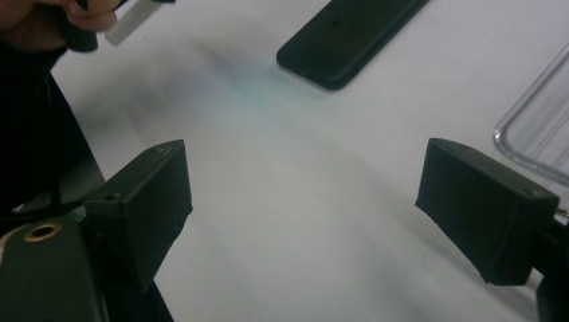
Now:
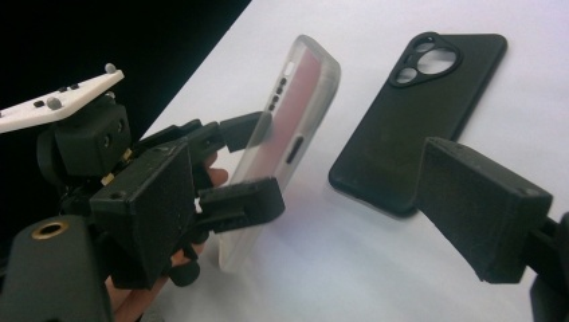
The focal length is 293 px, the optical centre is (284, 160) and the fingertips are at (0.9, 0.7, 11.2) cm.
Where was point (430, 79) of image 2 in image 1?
out of view
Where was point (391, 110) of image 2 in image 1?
[346, 4]
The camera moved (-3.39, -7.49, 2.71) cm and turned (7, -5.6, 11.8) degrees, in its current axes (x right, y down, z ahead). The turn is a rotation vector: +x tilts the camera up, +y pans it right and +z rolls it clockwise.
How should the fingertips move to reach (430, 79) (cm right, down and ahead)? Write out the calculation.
In image 1: out of view, so can't triangulate
Depth by eye ≈ 23.4 cm
Right of the camera = (x - centre x) * depth / focal length = (430 - 284) * 23.4 / 293 = 11.7 cm
Down from the camera = (y - centre y) * depth / focal length = (79 - 160) * 23.4 / 293 = -6.5 cm
Offset = (right, down, depth) - fingertips = (11.7, -6.5, 23.4) - (0.9, 0.7, 11.2) = (10.8, -7.2, 12.2) cm
Would closing now pinch that exact spot? no
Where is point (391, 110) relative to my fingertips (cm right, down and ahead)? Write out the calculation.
In image 1: (346, 4)
Lens distortion: small
Without the rotation = (346, 4) rotated by (-7, 5.6, -11.8) degrees = (343, 33)
Parallax in y = 33 - 110 = -77 px
Pixels from centre = 33 - 160 = -127 px
Depth = (focal length * move down - pixels from centre * move ahead) / parallax = (293 * (-7.49) - (-127) * 2.71) / (-77) = (-2194.57 - (-344.17)) / (-77) = -1850.4 / (-77) = 24.0 cm
Right of the camera = (x - centre x) * depth / focal length = (391 - 284) * 24.0 / 293 = 8.8 cm
Down from the camera = (y - centre y) * depth / focal length = (110 - 160) * 24.0 / 293 = -4.1 cm
Offset = (right, down, depth) - fingertips = (8.8, -4.1, 24.0) - (0.9, 0.7, 11.2) = (7.9, -4.8, 12.8) cm
Would closing now pinch that exact spot? no
